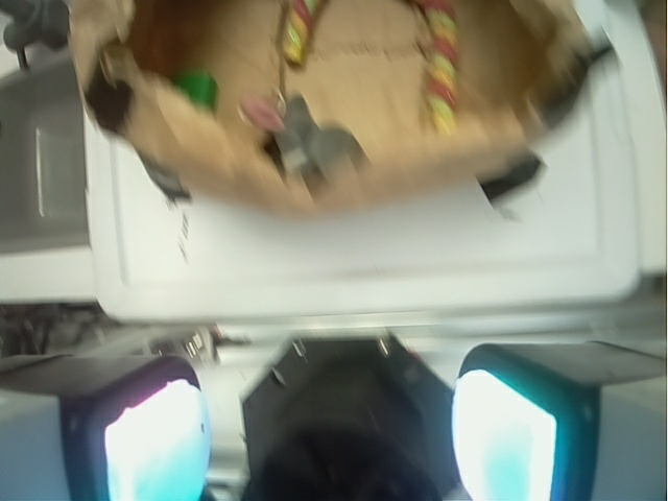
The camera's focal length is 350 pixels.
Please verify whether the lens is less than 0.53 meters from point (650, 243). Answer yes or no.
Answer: Yes
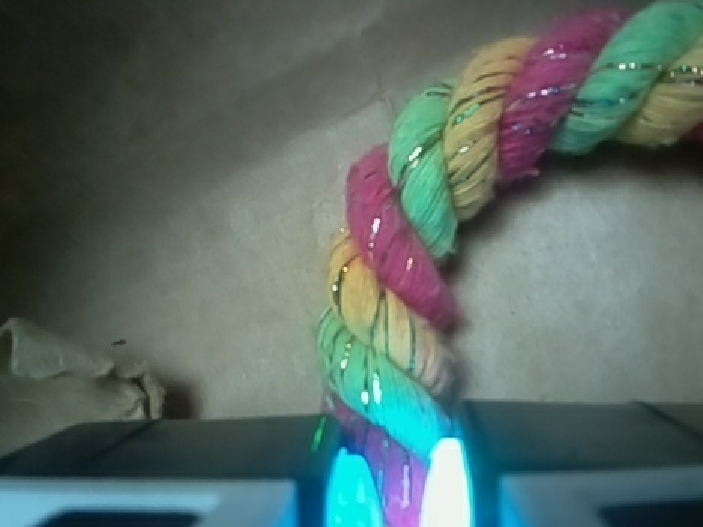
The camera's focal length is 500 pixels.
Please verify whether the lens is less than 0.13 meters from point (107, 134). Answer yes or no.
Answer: Yes
